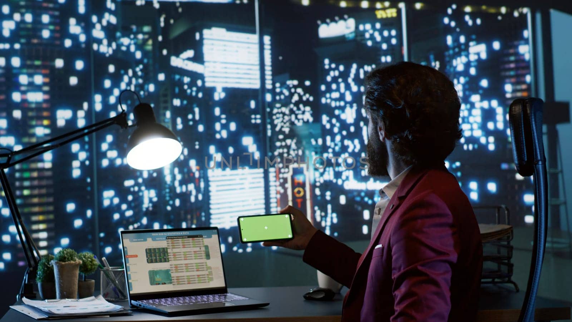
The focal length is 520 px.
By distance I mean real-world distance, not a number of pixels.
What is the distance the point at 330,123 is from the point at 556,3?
193 cm

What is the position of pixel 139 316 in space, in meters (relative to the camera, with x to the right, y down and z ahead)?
(-0.43, 0.46, 1.55)

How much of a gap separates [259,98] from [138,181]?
0.99 m

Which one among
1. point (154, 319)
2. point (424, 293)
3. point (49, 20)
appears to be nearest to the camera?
point (424, 293)

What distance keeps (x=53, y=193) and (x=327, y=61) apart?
2038 mm

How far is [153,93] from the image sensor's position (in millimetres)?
3461

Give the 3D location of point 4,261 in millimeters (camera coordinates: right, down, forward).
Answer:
(-1776, 636, 3307)

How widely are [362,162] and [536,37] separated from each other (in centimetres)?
164

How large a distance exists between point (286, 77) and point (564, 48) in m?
2.06

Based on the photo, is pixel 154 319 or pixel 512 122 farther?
pixel 154 319

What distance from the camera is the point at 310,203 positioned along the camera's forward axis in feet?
12.0

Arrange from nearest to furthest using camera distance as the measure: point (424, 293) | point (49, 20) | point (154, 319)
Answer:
point (424, 293) < point (154, 319) < point (49, 20)

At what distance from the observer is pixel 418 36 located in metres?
3.82

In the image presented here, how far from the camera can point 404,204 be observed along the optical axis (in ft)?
3.35

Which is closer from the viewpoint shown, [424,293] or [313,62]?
[424,293]

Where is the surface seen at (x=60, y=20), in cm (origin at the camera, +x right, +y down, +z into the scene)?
(-144, -90, 336)

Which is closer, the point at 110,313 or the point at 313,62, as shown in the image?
the point at 110,313

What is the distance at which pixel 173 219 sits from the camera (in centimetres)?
348

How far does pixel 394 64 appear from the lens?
3.84 feet

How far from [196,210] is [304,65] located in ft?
4.11

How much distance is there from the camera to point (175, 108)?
3.50m

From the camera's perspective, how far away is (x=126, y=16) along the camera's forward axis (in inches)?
137

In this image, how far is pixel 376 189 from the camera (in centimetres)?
372
